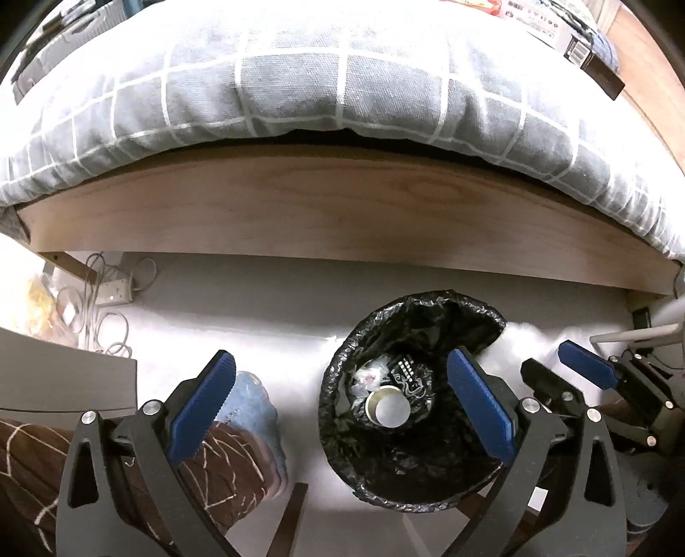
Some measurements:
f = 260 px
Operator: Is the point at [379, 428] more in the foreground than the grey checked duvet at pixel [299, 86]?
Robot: Nope.
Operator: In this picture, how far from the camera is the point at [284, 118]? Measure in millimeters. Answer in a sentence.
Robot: The z-distance from the camera to the point at [284, 118] is 106 millimeters.
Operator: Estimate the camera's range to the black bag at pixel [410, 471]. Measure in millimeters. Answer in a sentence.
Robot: The black bag at pixel [410, 471] has a depth from the camera of 297 millimeters.
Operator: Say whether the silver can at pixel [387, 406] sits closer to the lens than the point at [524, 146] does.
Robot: Nope.
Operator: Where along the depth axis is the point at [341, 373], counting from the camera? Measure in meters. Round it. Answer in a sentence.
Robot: From where the picture was taken, the point at [341, 373] is about 0.27 meters away.
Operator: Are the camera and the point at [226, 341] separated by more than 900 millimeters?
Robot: Nope.
